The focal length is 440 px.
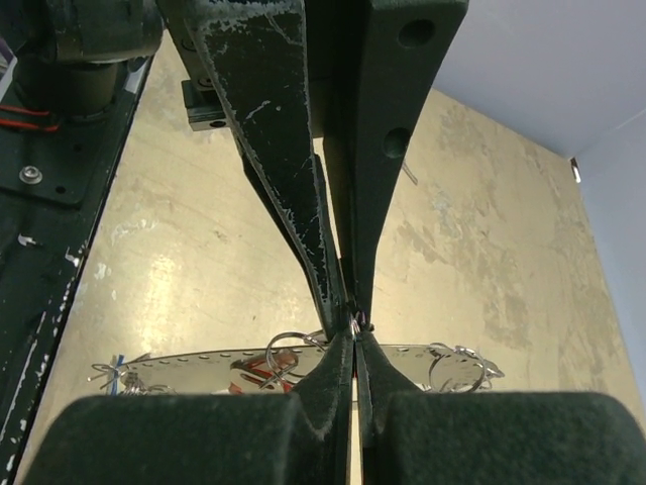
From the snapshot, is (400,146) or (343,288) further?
(343,288)

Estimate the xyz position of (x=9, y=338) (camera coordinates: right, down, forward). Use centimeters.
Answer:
(-19.8, 6.1, 29.3)

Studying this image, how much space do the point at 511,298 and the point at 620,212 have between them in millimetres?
343

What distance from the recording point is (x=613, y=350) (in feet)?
1.974

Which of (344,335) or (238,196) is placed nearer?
(344,335)

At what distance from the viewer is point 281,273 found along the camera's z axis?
406 mm

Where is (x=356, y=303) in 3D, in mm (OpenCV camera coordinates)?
(12, 21, 152)

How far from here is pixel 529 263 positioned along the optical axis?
59.2 cm

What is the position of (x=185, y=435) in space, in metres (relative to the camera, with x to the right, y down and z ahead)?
(-0.010, 0.015, 0.034)

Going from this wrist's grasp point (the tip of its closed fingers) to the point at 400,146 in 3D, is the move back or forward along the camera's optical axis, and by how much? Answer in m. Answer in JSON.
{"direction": "back", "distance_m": 0.028}

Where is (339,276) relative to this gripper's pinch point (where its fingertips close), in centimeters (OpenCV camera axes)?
(-0.5, -1.6, 0.3)

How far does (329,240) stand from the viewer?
13.9cm

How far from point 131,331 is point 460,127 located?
21.13 inches

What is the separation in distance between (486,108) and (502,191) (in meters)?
0.179

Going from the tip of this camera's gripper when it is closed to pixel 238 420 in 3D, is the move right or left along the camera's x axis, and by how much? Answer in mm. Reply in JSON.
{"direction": "left", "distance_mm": 18}

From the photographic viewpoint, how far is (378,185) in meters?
0.126

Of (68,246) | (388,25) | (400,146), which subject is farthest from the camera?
(68,246)

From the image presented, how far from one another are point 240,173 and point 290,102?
343 millimetres

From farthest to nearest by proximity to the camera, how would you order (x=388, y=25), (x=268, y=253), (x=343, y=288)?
(x=268, y=253) → (x=343, y=288) → (x=388, y=25)

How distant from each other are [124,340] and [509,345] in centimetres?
40.9

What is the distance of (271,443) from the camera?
0.108 feet

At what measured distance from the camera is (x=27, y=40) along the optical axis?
11.05 inches

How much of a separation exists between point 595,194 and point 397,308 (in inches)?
21.59

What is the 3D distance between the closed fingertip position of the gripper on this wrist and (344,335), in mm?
17

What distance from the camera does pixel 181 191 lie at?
15.62 inches

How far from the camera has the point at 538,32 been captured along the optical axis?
60.9cm

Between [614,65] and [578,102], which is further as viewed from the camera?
[578,102]
